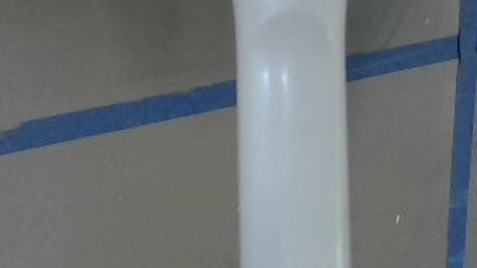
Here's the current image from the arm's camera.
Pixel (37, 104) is 0.0 cm above the table.
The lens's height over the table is 21.1 cm.
